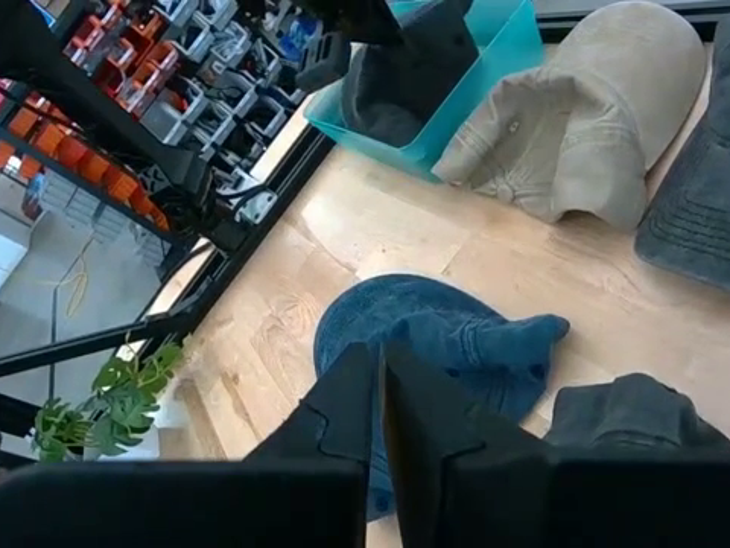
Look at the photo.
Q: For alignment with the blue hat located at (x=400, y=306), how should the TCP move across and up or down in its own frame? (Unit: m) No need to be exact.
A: 0.06 to the right / 0.11 down
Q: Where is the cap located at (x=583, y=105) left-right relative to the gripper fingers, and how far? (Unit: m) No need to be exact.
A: 0.18 to the right
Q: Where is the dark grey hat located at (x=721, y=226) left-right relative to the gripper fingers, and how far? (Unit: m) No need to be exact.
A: 0.21 to the right
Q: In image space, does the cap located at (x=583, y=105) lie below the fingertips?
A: no
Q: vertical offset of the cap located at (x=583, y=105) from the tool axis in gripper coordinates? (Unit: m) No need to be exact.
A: 0.05 up
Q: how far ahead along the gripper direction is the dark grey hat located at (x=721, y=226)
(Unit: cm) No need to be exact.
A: 16
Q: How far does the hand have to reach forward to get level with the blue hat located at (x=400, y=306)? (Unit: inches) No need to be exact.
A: 11
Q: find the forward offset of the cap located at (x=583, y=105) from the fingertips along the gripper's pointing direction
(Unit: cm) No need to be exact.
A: 28
